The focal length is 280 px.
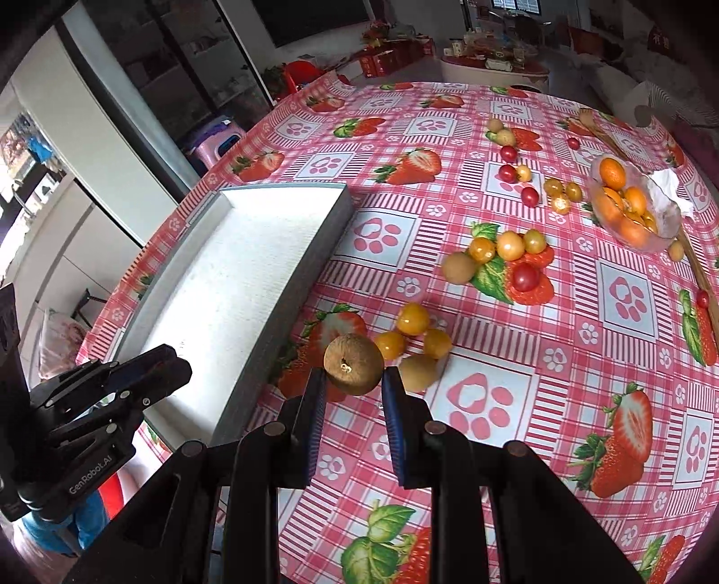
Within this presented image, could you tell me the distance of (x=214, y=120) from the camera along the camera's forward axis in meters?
1.166

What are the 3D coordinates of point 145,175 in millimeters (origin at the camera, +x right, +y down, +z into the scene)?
(-948, -604, 895)

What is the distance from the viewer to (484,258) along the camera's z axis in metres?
0.201

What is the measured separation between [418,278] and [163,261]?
0.338m

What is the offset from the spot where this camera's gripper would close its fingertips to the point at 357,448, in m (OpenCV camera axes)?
(0.002, 0.060, 0.041)

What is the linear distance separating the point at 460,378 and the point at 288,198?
0.868 feet

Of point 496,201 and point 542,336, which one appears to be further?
point 496,201

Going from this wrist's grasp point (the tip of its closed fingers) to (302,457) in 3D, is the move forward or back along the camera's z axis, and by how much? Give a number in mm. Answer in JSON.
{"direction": "back", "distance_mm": 64}

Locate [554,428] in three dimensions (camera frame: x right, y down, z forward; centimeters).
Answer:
(13.5, 8.1, 13.5)

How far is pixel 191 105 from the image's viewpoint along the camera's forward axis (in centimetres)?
114.0

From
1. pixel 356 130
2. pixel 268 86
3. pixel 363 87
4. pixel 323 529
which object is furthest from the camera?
pixel 268 86

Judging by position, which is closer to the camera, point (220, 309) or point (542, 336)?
point (542, 336)

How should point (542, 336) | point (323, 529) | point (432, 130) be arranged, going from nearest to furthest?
point (323, 529) < point (542, 336) < point (432, 130)

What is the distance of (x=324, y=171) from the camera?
1.129 ft

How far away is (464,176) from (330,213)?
0.529 ft

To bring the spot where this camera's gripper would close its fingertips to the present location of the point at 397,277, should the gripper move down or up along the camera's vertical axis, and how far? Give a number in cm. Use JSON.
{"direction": "up", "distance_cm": 6.1}

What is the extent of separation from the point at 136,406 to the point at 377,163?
35.5 centimetres

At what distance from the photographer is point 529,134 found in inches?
11.24

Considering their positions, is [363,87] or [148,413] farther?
[363,87]

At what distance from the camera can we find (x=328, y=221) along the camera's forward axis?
0.788 ft

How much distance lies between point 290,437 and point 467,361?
0.145 meters

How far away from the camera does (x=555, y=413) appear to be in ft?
0.457

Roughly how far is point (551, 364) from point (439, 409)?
89 mm

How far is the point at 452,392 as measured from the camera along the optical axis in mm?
172

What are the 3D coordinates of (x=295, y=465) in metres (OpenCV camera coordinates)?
(-0.015, 0.042, 0.063)

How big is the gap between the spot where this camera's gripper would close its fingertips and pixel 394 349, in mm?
62

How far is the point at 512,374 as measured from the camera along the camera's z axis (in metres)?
0.164
